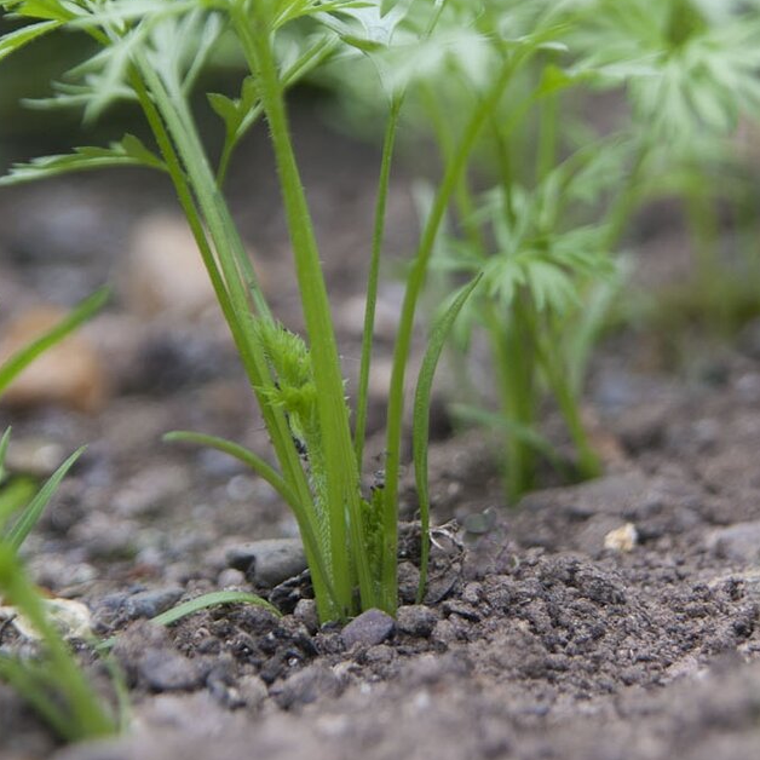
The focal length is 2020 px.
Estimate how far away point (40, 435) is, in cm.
38.1
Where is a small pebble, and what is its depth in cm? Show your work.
Pixel: (165, 271)
Edge pixels: (149, 218), (179, 318)
Size in the image = √((179 − 149)² + (318 − 218)²) = 104 px
Physical size ≈ 2.3 cm
Distance = focal length × physical size / size in the image = 2020 × 2.3 / 104 = 44.7 cm
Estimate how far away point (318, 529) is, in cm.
27.7
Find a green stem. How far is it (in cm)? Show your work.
Pixel: (320, 352)
Edge pixels: (258, 26), (367, 605)
Size in the image = √((367 − 258)² + (605 − 26)²) = 589 px
Physical size ≈ 7.8 cm
Distance = focal length × physical size / size in the image = 2020 × 7.8 / 589 = 26.8 cm
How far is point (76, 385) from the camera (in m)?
0.392
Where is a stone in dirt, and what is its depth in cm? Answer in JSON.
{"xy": [52, 366], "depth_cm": 39.3}
